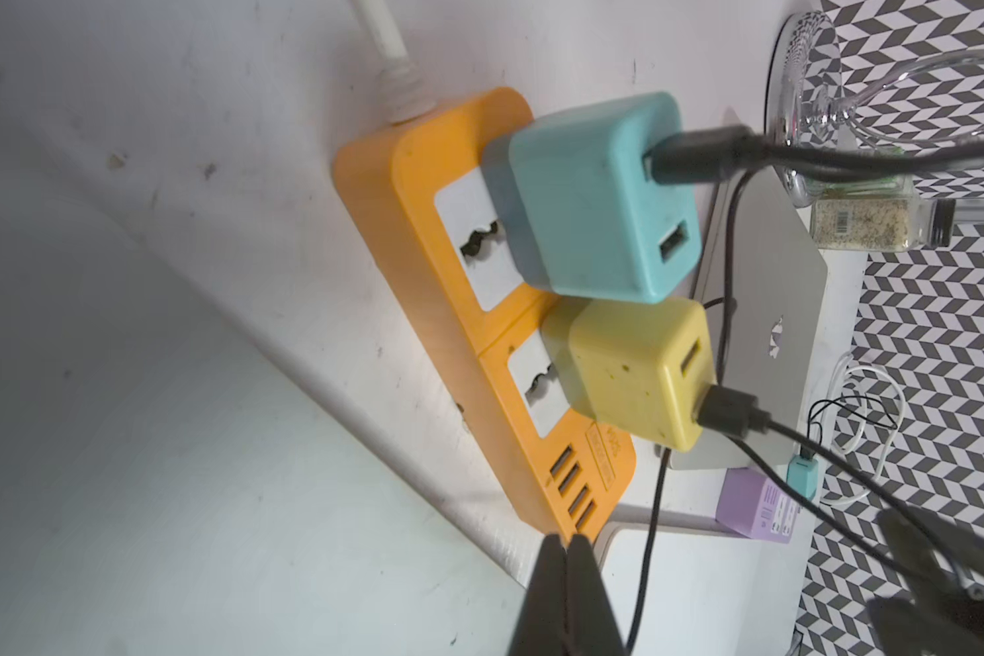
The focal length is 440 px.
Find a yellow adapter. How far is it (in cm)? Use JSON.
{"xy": [632, 353], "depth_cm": 12.5}
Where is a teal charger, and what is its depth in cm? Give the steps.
Pixel: (601, 228)
Edges: (503, 225), (691, 191)
Size in pixels = √((691 - 503)² + (225 - 191)²) = 191 px
True size ≈ 5.0 cm
Distance = focal length · true size / size in pixels = 440 · 5.0 / 191 = 11.5 cm
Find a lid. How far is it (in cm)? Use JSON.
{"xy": [937, 220], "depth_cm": 42.4}
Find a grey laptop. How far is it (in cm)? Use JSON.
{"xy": [778, 264], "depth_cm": 39.3}
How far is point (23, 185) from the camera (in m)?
0.080
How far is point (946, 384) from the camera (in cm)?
74.8
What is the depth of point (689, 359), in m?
0.130
